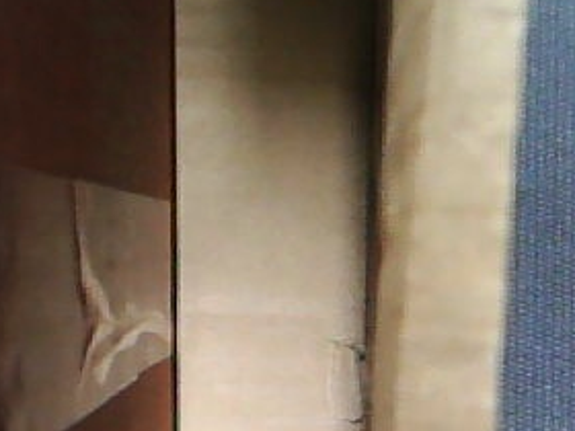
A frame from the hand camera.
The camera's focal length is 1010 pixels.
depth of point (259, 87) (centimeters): 26.1
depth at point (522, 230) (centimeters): 25.3
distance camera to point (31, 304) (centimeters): 12.2
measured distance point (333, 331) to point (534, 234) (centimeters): 5.6
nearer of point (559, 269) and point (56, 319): point (56, 319)
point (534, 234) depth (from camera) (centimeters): 25.2
